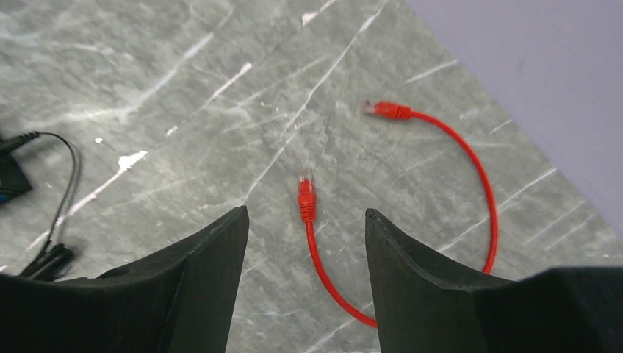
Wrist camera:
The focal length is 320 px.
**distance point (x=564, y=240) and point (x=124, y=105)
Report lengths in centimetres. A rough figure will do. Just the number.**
42

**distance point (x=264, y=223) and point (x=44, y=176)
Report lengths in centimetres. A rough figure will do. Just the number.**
16

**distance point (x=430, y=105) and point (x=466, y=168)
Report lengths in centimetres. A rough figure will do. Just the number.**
7

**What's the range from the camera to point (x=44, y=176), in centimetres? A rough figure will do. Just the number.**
23

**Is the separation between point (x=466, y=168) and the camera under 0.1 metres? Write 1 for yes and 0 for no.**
0

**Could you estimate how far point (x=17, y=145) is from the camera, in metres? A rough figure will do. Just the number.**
0.21

